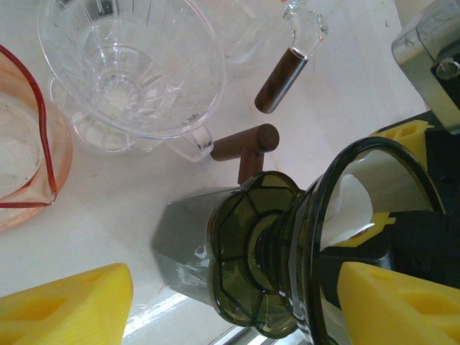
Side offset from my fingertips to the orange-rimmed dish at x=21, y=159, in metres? 0.143 left
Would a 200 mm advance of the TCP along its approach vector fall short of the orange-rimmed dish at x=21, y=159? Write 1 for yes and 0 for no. 0
